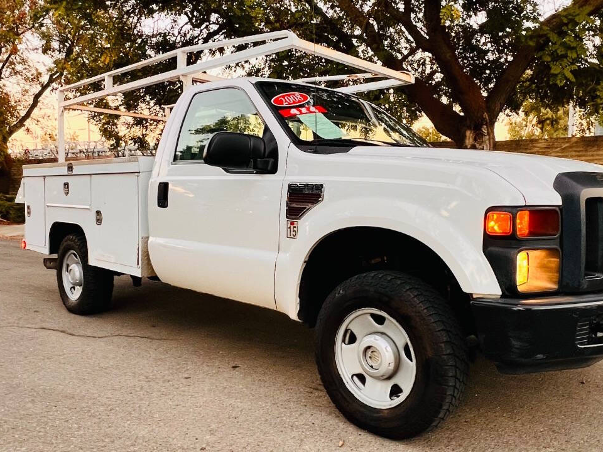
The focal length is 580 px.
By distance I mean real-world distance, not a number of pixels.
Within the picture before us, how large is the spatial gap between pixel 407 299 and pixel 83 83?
179 inches

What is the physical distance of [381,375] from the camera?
306cm

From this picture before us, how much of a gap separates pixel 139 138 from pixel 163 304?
31.1ft

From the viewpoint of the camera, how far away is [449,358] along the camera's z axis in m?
2.73

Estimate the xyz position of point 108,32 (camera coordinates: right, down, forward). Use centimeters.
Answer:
(-360, -362, 1098)

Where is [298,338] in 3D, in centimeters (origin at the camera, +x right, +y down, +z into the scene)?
(-2, 95, 487)

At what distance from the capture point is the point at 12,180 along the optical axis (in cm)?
2174

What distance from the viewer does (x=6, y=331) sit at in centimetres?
515

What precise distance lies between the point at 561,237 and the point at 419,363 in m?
0.92

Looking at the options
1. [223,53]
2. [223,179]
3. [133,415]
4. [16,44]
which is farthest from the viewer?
[16,44]

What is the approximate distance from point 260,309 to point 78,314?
1.75 m

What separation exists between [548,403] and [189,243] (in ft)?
8.65

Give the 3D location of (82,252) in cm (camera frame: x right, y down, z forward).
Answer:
(-202, 24, 544)

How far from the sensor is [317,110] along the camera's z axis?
399 cm

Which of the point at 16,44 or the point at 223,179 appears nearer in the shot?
the point at 223,179

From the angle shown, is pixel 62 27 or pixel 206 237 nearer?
pixel 206 237

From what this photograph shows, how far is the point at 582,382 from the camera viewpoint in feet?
12.5

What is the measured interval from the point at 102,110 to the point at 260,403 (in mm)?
3807

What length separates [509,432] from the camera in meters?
3.08

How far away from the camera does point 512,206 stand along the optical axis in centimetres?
265

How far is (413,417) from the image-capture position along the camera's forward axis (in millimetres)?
2869

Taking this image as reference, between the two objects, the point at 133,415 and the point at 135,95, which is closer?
the point at 133,415

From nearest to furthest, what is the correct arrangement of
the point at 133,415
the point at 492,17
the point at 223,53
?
the point at 133,415, the point at 492,17, the point at 223,53
